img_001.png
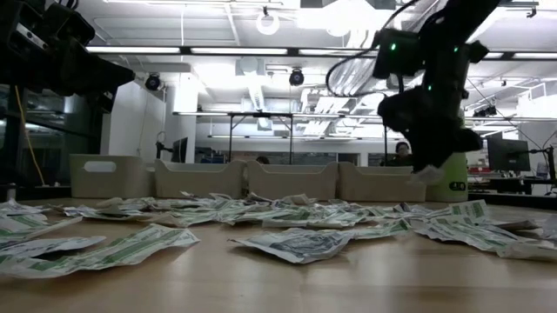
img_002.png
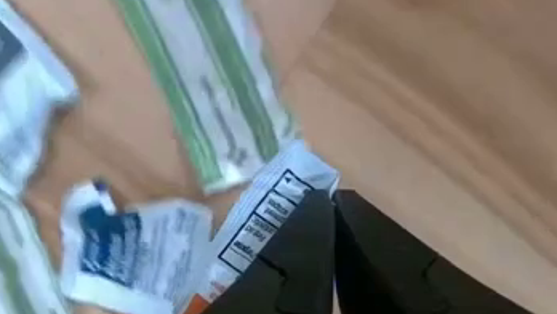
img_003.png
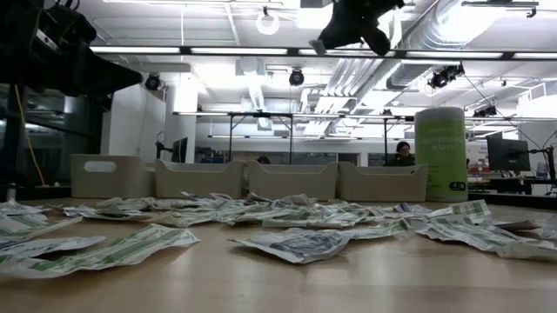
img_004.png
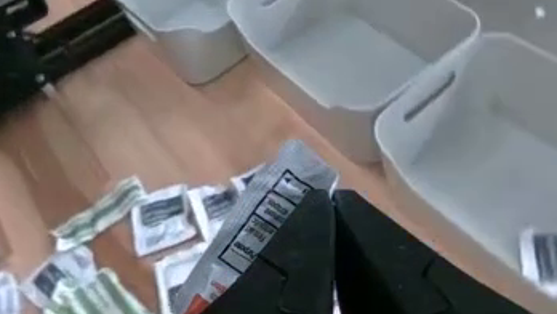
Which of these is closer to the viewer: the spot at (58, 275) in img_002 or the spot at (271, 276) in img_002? That's the spot at (271, 276) in img_002.
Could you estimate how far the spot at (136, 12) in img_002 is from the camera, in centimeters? I'd estimate 14.3 centimetres.
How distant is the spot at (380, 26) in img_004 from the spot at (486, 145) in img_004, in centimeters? Somewhere around 16.8 centimetres.
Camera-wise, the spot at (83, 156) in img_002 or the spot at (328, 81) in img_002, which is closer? The spot at (328, 81) in img_002 is nearer the lens.
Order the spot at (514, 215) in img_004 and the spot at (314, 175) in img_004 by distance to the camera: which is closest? The spot at (314, 175) in img_004 is the nearer one.
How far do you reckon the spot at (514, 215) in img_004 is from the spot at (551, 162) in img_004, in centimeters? My estimate is 5.7 centimetres.
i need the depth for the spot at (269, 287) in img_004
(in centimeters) Maybe 6.6 centimetres.
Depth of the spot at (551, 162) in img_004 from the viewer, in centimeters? I'd estimate 39.4 centimetres.
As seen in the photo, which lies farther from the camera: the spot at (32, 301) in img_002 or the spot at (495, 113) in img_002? That would be the spot at (32, 301) in img_002.
